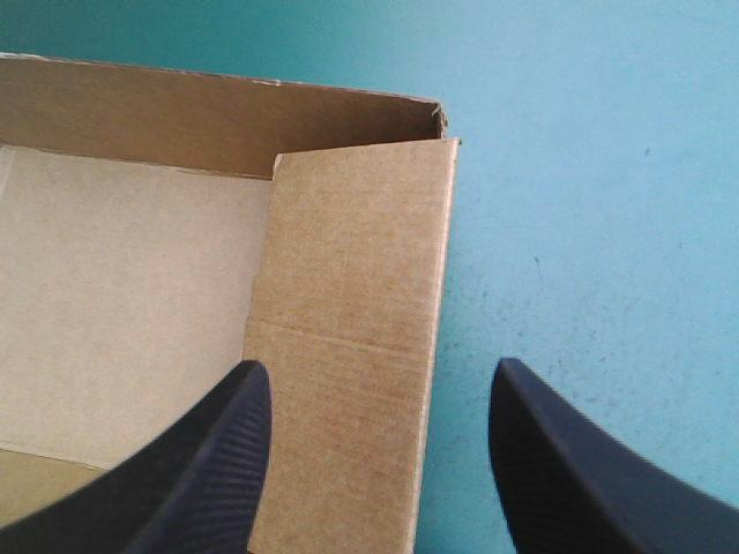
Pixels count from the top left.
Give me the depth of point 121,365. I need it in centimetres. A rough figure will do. Maybe 34 cm.
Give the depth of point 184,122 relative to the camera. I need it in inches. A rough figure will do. Looks like 11 in.
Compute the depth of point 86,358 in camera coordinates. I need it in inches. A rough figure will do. I'd say 13 in.
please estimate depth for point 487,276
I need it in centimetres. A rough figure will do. 32 cm from the camera.
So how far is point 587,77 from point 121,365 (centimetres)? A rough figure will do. I'd say 32 cm.
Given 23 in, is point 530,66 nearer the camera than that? Yes
